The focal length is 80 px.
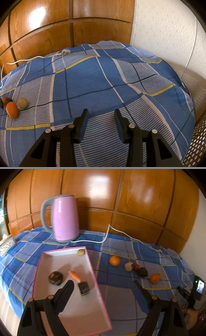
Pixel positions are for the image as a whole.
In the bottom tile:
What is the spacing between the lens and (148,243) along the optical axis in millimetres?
525

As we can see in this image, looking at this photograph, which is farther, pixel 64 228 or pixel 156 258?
pixel 156 258

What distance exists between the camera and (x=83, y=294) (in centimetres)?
17.8

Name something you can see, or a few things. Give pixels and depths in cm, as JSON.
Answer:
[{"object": "orange", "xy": [114, 260], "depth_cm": 28.7}, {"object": "pink-rimmed white tray", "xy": [91, 272], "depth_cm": 23.1}]

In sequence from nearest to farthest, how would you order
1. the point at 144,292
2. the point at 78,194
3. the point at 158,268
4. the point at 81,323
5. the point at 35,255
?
the point at 144,292 → the point at 81,323 → the point at 35,255 → the point at 158,268 → the point at 78,194

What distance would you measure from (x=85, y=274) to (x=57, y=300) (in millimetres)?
186

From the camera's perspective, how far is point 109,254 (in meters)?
0.35

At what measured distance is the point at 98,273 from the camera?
26.1cm

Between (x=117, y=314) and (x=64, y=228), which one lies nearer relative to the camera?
(x=117, y=314)

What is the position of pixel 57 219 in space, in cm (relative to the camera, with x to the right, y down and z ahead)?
(-20.5, -18.0, 29.0)

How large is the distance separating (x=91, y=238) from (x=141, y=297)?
39.7 centimetres

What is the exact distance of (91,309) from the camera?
0.548ft

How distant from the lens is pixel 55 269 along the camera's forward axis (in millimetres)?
243

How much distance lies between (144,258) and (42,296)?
0.46 metres

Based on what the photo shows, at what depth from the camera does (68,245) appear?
13.98 inches

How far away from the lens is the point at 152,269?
0.32 meters

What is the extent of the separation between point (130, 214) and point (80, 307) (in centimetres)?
53.6

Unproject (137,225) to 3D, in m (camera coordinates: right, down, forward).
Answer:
(0.240, -0.222, 0.465)
